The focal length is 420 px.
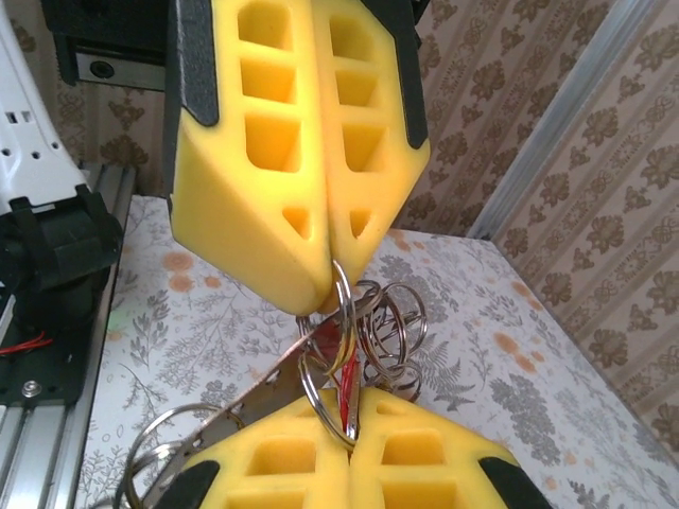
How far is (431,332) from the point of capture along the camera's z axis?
23.67 inches

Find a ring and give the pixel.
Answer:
[314, 393]

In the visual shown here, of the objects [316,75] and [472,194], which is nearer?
[316,75]

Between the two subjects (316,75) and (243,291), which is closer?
(316,75)

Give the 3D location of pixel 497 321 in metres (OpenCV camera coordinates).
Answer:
(0.254, 0.111, 0.678)

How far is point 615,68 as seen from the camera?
28.37 inches

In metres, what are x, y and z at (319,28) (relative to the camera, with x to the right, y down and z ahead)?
(-0.005, -0.046, 0.083)

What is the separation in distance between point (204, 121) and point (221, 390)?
0.40m

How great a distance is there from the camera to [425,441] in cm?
7.1

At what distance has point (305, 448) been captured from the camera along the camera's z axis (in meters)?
0.07

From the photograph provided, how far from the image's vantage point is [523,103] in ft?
2.55

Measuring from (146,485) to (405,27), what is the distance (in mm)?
382

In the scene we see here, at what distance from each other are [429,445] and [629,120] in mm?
824

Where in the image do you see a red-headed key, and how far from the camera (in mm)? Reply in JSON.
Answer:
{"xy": [348, 372], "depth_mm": 80}

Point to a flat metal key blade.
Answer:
(249,408)

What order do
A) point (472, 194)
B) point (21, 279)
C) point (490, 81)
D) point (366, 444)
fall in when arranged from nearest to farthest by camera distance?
point (366, 444) → point (21, 279) → point (490, 81) → point (472, 194)

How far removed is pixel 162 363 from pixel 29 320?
12.5 centimetres

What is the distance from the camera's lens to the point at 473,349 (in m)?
0.60

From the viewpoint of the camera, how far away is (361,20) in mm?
88

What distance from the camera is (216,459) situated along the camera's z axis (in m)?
0.06
